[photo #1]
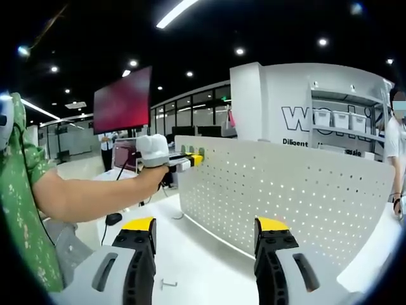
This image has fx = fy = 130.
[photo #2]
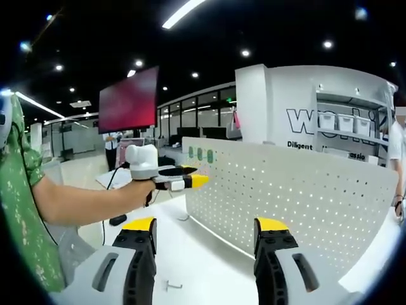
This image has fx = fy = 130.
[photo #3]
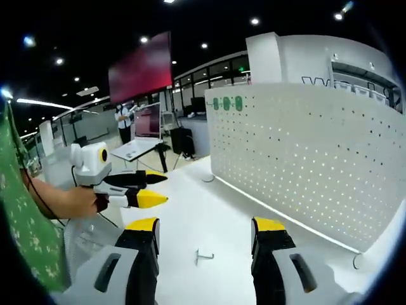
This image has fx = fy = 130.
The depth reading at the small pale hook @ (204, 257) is 0.9 feet.
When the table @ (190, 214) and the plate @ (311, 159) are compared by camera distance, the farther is the table.
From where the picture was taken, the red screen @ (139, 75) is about 2.0 feet away.
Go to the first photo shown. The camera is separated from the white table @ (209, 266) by 1.0 feet.
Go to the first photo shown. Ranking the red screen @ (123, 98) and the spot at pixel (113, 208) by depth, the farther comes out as the red screen @ (123, 98).
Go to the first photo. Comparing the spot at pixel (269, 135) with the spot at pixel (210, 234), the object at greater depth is the spot at pixel (269, 135).
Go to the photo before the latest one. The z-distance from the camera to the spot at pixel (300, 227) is 0.7 feet.
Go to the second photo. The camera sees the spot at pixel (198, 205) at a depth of 1.7 feet.
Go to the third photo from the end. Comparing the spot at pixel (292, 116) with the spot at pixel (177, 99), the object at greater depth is the spot at pixel (177, 99).
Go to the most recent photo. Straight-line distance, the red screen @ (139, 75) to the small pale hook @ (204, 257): 2.9 feet.
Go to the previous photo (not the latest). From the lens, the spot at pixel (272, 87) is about 7.5 feet away.
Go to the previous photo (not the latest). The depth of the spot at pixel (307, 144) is 6.5 feet.
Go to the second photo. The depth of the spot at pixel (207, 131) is 12.7 feet.
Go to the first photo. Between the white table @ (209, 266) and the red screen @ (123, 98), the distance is 3.0 feet.
